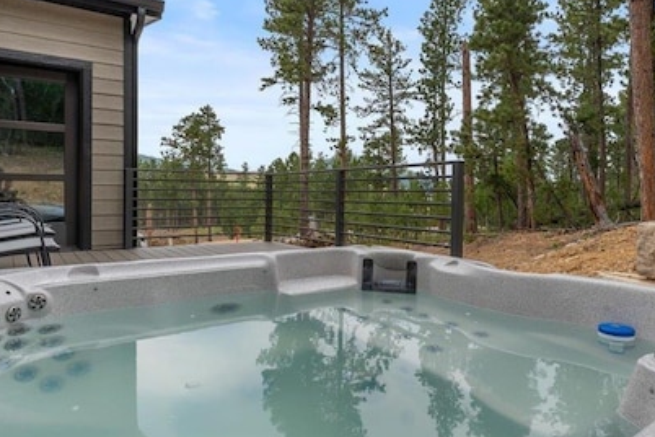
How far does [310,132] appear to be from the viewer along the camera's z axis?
10765 millimetres

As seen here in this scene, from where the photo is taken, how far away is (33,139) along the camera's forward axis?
15.4 ft

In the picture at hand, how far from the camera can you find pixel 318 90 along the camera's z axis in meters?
11.6

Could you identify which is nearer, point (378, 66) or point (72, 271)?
point (72, 271)

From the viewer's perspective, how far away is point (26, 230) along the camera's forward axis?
127 inches

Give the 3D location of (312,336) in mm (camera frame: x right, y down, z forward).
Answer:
(-77, 645, 2926)

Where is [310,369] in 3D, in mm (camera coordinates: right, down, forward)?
(-72, 686, 2444)

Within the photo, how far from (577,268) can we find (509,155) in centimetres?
588

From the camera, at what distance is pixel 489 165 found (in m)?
10.3

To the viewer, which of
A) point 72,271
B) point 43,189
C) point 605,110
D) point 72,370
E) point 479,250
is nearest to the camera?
point 72,370

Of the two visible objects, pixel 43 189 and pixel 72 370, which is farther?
pixel 43 189

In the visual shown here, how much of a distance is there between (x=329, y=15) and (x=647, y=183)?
7.26 m

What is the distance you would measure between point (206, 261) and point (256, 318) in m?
0.63

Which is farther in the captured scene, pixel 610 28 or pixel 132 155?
pixel 610 28

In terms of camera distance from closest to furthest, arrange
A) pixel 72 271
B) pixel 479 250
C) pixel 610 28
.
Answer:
pixel 72 271 < pixel 479 250 < pixel 610 28

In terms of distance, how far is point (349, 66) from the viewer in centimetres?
1157

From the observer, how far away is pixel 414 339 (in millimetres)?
2828

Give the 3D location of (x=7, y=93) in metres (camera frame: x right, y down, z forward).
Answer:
(-2.70, -1.06, 4.61)

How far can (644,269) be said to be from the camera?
2.83 m

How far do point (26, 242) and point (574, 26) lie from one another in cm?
1216

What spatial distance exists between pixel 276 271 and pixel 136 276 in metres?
0.92

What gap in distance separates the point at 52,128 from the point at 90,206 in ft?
2.48

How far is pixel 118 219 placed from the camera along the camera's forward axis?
5.03 meters
